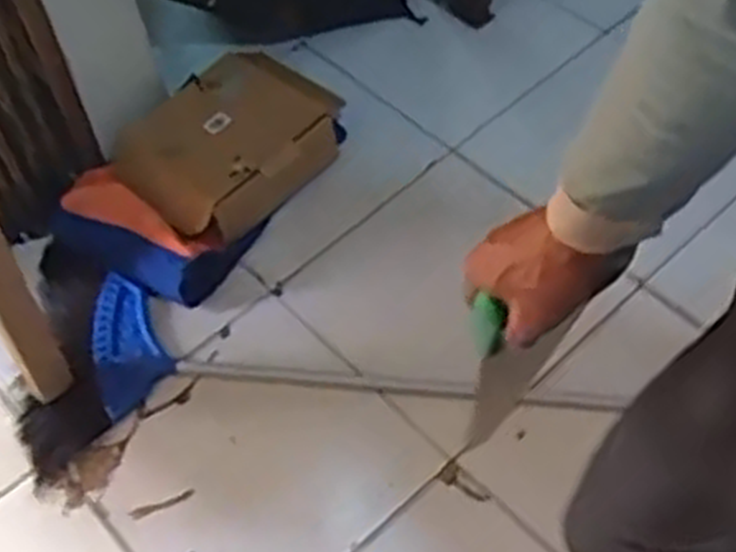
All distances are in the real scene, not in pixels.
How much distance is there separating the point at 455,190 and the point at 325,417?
442 mm

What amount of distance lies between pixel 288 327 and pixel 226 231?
16.9 centimetres

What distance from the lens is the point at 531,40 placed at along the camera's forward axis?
1.800 meters

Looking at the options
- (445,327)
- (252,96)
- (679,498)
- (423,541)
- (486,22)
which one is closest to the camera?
(679,498)

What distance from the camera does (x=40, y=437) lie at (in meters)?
1.430

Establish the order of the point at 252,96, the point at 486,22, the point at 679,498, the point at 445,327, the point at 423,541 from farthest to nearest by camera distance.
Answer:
the point at 486,22, the point at 252,96, the point at 445,327, the point at 423,541, the point at 679,498

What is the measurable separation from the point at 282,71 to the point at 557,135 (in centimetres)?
46.9

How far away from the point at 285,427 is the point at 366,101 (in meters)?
0.573

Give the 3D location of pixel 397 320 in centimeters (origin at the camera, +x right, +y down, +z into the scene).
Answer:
(4.4, 6.5, 152.9)

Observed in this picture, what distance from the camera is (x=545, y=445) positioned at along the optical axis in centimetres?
137.9

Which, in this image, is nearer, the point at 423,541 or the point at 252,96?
the point at 423,541

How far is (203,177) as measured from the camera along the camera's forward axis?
5.024 ft

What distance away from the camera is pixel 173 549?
1.352m

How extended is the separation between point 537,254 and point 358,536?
76.5 centimetres

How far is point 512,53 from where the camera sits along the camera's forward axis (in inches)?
70.34

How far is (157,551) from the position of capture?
53.12 inches

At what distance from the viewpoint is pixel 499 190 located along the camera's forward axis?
5.460ft

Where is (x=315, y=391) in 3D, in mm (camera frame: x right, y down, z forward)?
(-74, 161, 1469)

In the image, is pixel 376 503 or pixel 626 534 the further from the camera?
pixel 376 503

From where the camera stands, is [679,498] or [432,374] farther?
[432,374]

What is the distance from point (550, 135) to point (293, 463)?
68.8cm

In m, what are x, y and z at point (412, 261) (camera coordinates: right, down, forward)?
(0.068, -0.023, 1.589)

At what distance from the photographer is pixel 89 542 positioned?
1.378 m
